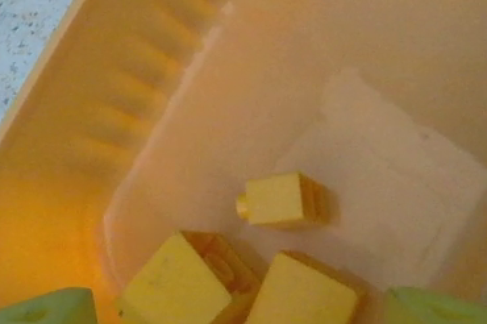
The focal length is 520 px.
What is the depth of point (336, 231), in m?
0.195
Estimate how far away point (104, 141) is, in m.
0.223
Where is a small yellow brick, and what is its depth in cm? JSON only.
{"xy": [290, 200], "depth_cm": 16.7}
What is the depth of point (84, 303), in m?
0.086
